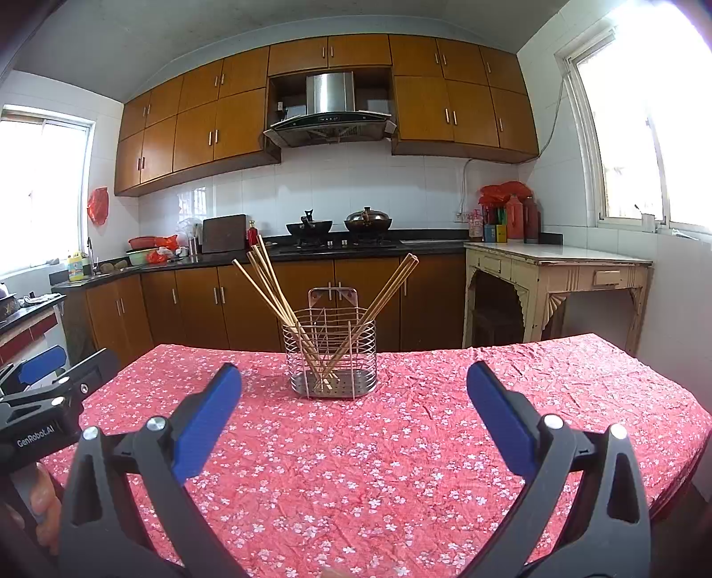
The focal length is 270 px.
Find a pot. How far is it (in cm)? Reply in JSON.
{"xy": [369, 221], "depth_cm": 167.7}
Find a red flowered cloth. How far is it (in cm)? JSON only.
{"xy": [389, 482], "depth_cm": 24.5}
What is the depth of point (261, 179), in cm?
198.4
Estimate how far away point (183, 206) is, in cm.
204.0
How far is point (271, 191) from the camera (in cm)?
200.1
